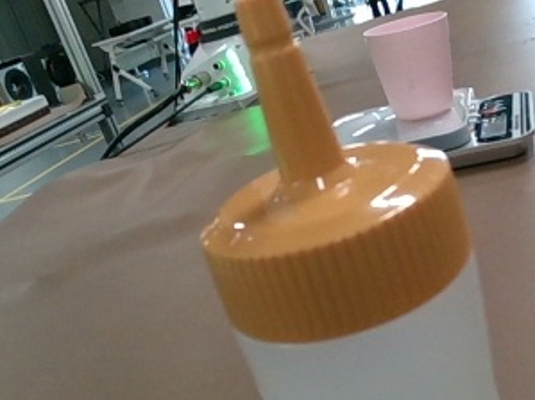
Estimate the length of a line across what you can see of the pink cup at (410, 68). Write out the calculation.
Real span: about 6.4 cm
Edges: (380, 79), (450, 56)
Apparent span = sqrt((450 - 380)^2 + (79 - 56)^2) = 74 px
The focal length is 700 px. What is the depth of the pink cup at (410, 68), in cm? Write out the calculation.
Distance = focal length * real span / apparent span = 700 * 6.4 / 74 = 60.5 cm
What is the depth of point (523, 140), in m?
0.560
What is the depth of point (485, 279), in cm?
40.4
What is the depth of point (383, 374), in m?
0.126
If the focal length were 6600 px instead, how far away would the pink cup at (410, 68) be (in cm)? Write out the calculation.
Distance = focal length * real span / apparent span = 6600 * 6.4 / 74 = 570.8 cm
